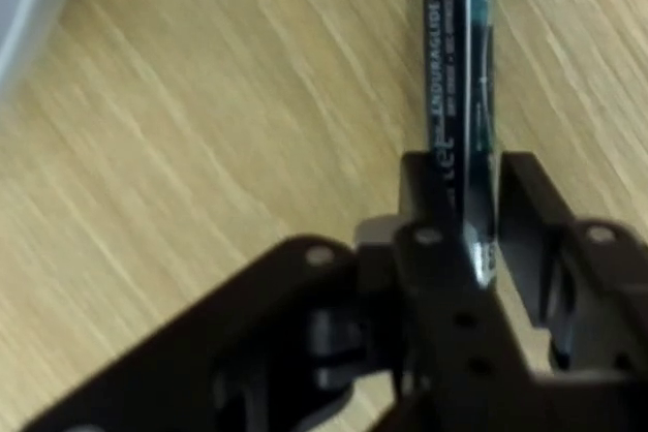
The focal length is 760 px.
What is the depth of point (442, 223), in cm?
13.3
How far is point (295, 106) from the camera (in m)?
0.189
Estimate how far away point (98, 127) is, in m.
0.192
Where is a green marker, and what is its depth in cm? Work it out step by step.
Pixel: (456, 57)
Edges: (426, 104), (493, 103)
Span in pixels = sqrt((493 - 426)**2 + (104 - 103)**2) = 67 px
Physical span ~ 1.5 cm
Depth = focal length * physical span / span in pixels = 760 * 1.5 / 67 = 17.0 cm
